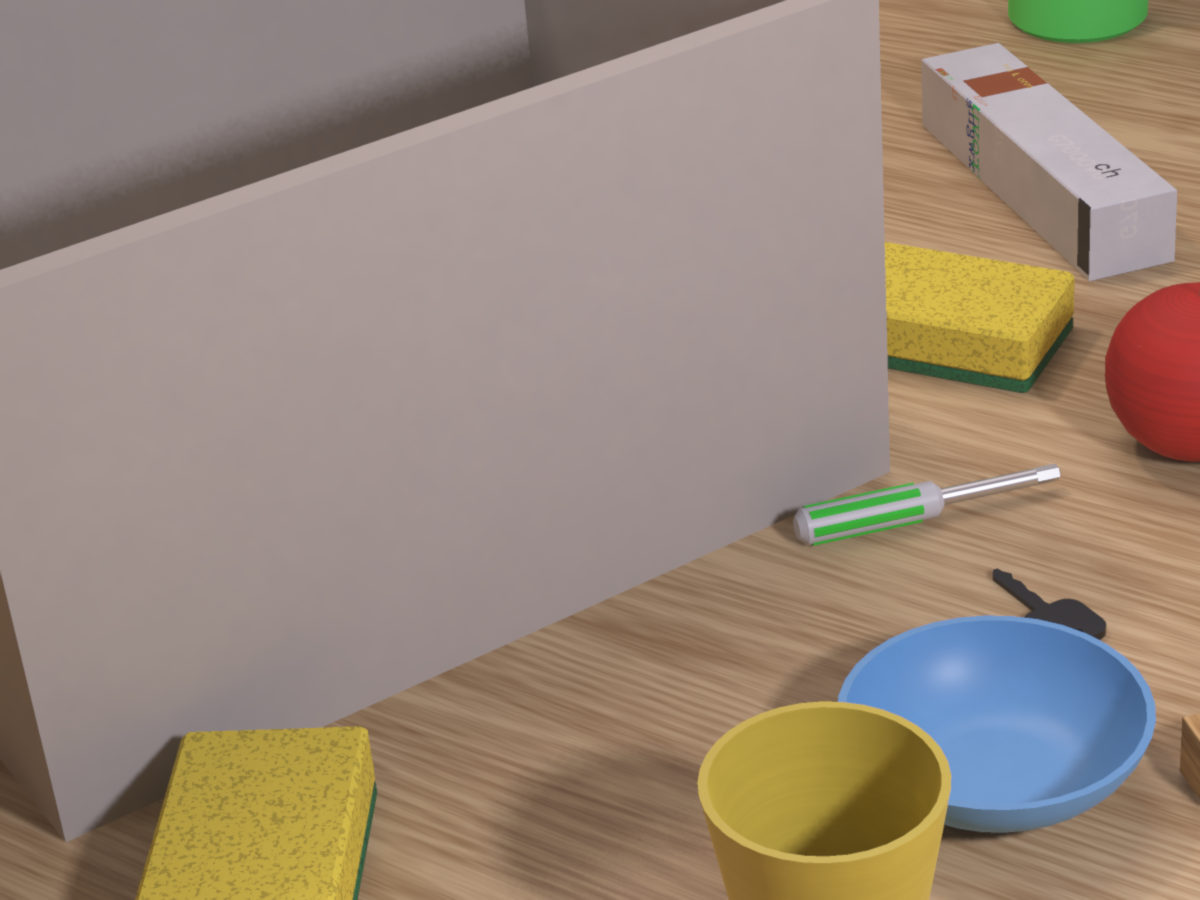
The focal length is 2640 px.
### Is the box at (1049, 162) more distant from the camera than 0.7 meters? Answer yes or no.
Yes

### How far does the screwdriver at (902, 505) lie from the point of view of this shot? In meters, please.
1.074 meters or so.

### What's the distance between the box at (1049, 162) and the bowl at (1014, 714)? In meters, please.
approx 0.387 meters

